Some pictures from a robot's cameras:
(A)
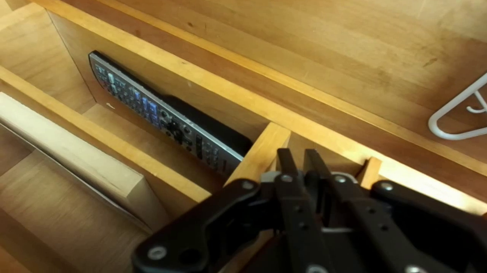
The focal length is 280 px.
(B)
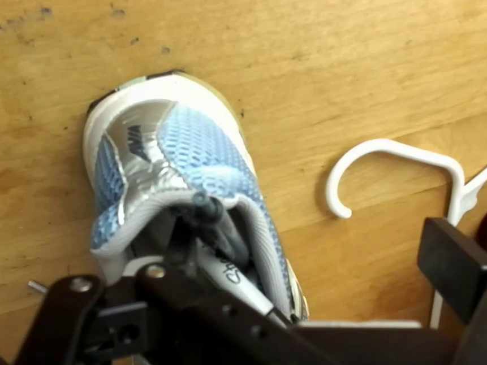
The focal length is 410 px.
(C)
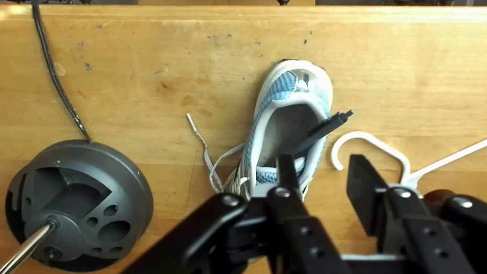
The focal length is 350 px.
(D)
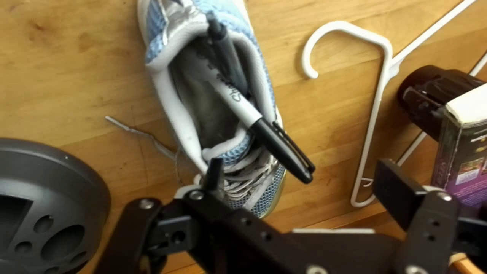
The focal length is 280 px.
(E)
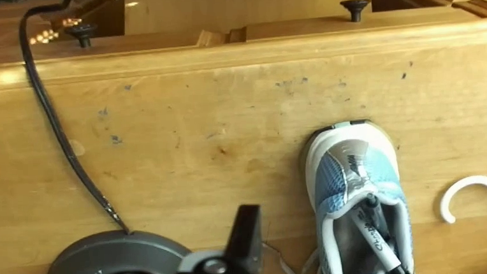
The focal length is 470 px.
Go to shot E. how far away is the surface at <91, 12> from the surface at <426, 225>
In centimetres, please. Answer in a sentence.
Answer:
The distance of the surface at <426, 225> from the surface at <91, 12> is about 71.5 centimeters.
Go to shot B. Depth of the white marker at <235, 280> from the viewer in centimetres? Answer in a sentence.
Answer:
The distance from the camera to the white marker at <235, 280> is 17.5 centimeters.
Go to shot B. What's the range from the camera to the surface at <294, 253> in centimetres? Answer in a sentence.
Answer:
The range from the camera to the surface at <294, 253> is 29.6 centimeters.
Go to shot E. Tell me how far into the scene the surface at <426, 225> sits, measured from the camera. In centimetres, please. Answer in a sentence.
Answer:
The surface at <426, 225> has a depth from the camera of 45.9 centimeters.
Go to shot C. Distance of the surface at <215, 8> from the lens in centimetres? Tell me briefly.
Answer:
The surface at <215, 8> is at a depth of 40.0 centimeters.
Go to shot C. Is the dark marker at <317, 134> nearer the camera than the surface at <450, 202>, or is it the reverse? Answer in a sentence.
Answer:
Looking at the dark marker at <317, 134> and the surface at <450, 202>, what sits nearer the lens is the surface at <450, 202>.
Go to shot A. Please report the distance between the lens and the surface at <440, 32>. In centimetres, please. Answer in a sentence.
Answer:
The distance between the lens and the surface at <440, 32> is 26.0 centimeters.
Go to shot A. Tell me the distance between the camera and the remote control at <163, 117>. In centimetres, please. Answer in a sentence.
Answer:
The distance between the lens and the remote control at <163, 117> is 26.2 centimeters.
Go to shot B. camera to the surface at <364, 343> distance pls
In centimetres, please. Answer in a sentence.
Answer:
The camera is separated from the surface at <364, 343> by 9.1 centimeters.
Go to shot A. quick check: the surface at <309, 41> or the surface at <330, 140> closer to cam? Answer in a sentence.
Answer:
Of the surface at <309, 41> and the surface at <330, 140>, the camera is closer to the surface at <330, 140>.
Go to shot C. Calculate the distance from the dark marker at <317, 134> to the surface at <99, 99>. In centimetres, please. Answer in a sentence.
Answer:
The actual distance between the dark marker at <317, 134> and the surface at <99, 99> is close to 27.0 centimeters.
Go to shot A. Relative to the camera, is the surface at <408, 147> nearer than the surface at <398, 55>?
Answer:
No
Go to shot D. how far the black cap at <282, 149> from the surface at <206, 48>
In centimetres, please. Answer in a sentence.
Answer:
In the real scene, the black cap at <282, 149> and the surface at <206, 48> are separated by 7.7 centimeters, point to point.
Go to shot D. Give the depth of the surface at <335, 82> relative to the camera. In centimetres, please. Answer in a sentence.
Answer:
In camera coordinates, the surface at <335, 82> has a depth of 30.6 centimeters.
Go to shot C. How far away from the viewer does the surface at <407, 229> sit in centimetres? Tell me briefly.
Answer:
The camera depth at the surface at <407, 229> is 9.7 centimeters.
